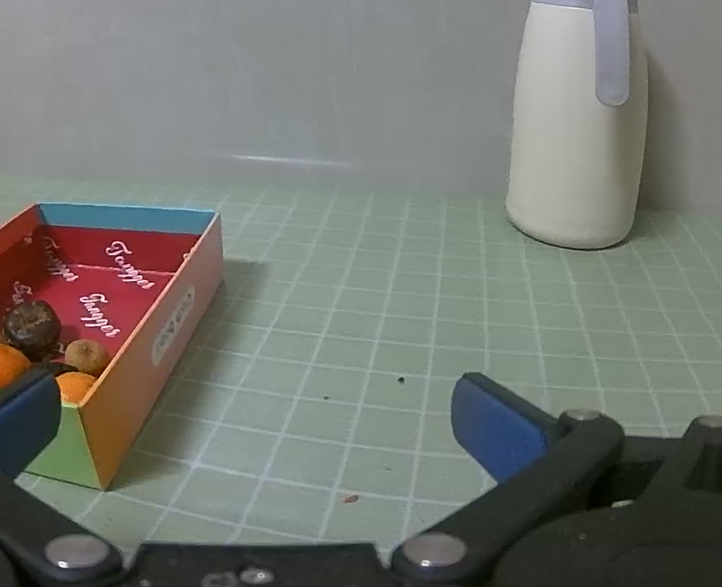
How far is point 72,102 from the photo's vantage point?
2.288ft

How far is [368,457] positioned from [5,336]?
0.243 metres

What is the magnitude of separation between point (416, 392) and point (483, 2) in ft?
1.361

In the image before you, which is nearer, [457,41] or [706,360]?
[706,360]

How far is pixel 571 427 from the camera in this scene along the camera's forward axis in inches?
3.76

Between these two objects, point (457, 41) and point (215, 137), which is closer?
point (457, 41)

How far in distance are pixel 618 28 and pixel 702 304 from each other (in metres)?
0.227

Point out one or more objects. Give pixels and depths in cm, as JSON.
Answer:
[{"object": "white jug", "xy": [578, 104], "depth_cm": 46.4}, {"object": "green table", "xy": [436, 332], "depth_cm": 41.9}]

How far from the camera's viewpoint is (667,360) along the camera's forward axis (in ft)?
1.253

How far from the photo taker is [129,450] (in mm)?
303

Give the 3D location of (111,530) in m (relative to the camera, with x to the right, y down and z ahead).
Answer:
(-0.112, 0.115, 0.253)

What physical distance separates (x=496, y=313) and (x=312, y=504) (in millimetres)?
218

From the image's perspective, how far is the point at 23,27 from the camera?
2.154 feet

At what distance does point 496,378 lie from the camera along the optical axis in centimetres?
37.3

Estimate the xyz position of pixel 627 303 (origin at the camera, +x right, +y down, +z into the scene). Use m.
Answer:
(0.212, 0.012, 0.449)

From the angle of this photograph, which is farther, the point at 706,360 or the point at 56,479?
the point at 706,360

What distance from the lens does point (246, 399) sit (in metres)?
0.350

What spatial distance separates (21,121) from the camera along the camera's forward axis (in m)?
0.723
